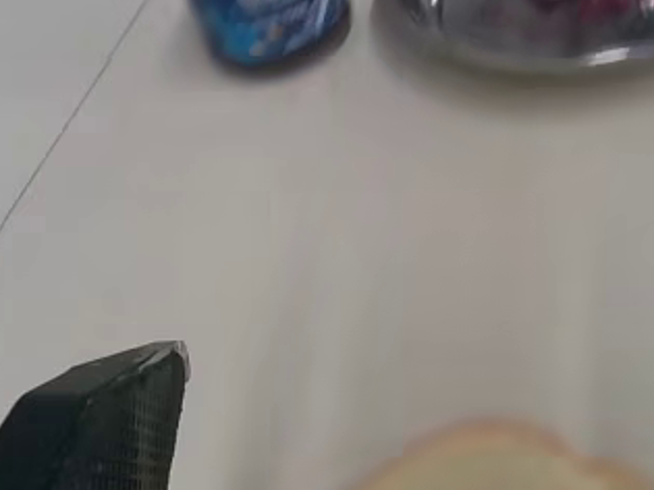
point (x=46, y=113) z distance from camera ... 33.0 cm
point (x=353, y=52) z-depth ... 30.9 cm
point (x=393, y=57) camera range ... 30.2 cm
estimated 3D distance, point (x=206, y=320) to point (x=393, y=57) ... 12.5 cm
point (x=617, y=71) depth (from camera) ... 26.8 cm
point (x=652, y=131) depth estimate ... 24.5 cm
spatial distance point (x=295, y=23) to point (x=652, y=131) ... 13.0 cm
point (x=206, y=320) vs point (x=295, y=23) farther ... point (x=295, y=23)
